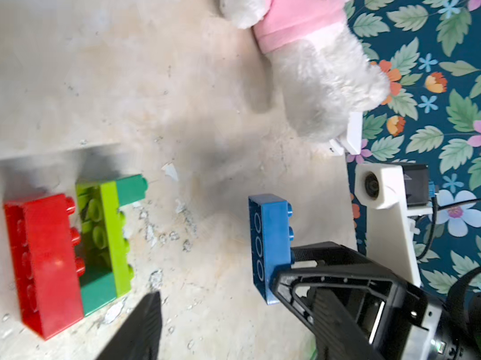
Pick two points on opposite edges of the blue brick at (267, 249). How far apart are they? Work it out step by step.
True size: about 2.7 cm
Endpoints: (251, 250), (290, 248)
Size in pixels = sqrt((290 - 251)^2 + (250 - 248)^2) = 39 px
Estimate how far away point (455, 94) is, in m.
0.561
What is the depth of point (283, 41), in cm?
34.3
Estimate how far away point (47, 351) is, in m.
0.173
